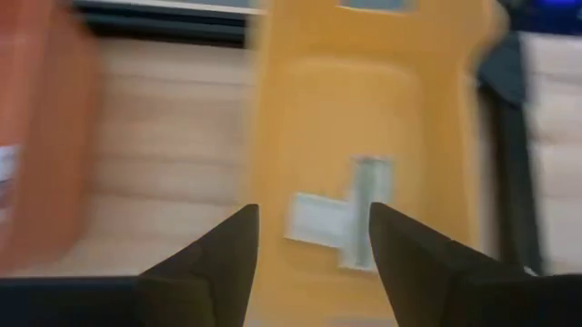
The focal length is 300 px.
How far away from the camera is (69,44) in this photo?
18.9cm

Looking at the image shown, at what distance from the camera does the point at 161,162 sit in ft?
0.74

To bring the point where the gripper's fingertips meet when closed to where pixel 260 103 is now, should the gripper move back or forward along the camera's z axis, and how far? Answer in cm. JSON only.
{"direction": "forward", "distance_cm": 5.6}

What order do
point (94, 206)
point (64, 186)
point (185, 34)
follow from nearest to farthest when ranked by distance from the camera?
point (64, 186)
point (94, 206)
point (185, 34)

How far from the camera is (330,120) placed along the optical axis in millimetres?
233

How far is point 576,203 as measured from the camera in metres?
0.23

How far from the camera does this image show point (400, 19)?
0.20 meters

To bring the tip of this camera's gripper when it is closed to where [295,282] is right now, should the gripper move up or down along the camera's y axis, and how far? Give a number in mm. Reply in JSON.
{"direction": "down", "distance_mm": 65}

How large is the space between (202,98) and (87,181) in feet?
0.35

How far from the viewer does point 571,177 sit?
0.23 metres

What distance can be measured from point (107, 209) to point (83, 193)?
2.1cm

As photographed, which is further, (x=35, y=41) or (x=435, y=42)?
(x=435, y=42)

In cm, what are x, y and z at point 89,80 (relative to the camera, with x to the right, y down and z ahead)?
(-14.8, -6.3, 21.8)

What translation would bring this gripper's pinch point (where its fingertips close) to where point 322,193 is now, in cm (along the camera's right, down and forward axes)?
(1.5, 0.3, 11.2)

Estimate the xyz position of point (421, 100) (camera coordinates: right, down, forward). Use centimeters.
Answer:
(10.5, -5.1, 23.2)

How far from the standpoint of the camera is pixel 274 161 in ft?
0.73

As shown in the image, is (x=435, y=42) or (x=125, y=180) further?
(x=125, y=180)

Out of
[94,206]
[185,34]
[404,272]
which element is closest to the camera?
[404,272]

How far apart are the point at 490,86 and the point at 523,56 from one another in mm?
39

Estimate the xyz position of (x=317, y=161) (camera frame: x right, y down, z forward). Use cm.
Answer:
(2.2, -0.3, 22.6)

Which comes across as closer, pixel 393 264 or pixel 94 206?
pixel 393 264

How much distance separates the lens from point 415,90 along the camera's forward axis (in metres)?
0.23

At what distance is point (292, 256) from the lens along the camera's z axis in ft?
0.69

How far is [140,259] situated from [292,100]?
6.46 inches

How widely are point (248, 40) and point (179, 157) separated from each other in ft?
0.36

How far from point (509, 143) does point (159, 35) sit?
29.0cm

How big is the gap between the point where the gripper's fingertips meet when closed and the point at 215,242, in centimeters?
4.7
